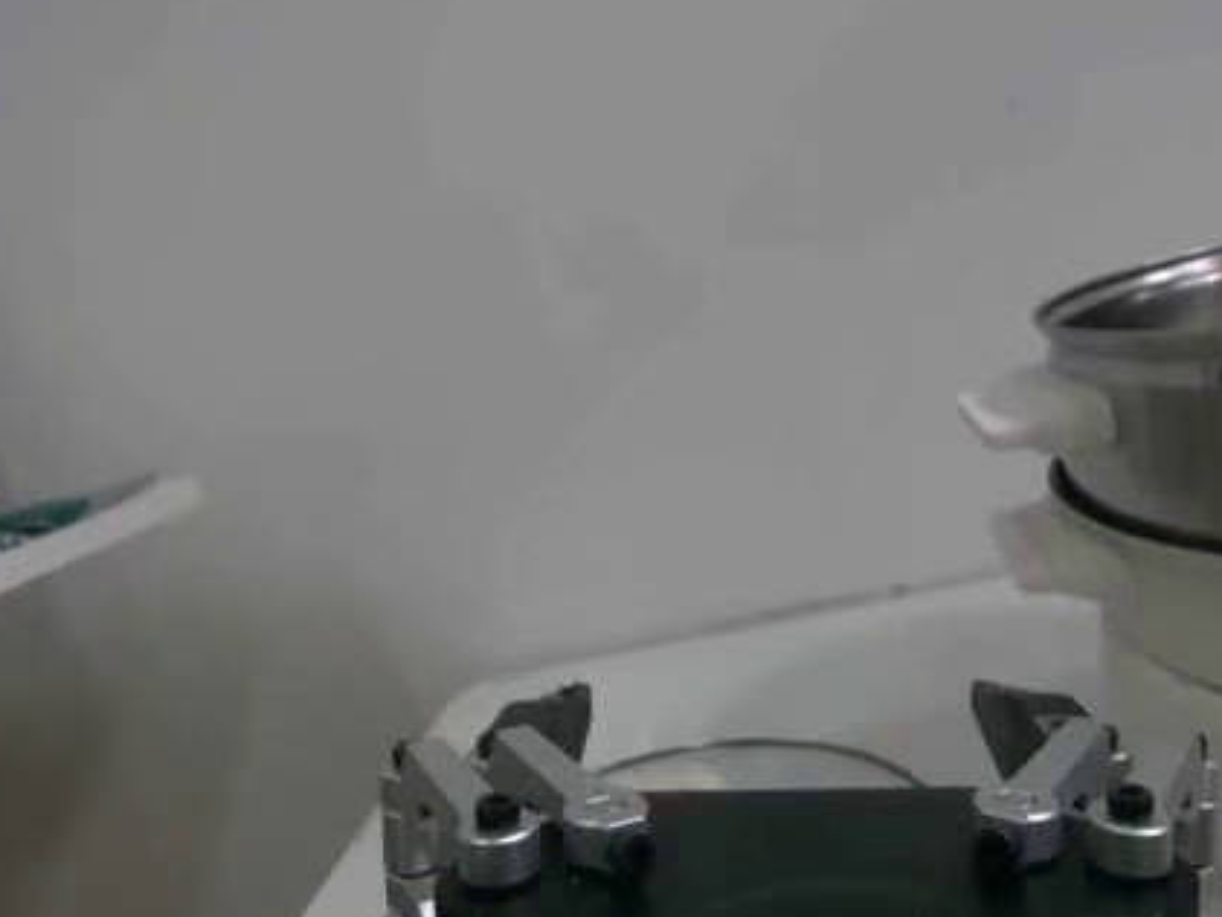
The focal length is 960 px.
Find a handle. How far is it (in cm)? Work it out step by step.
Location: (1046, 413)
Edge pixels: (962, 410), (1110, 410)
Size in pixels = 1110 - 962 = 148 px
True size: about 5.8 cm
Distance = focal length * true size / size in pixels = 960 * 5.8 / 148 = 37.6 cm
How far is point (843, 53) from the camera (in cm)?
62.7
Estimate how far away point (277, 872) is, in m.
0.799
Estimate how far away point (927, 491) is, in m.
0.696
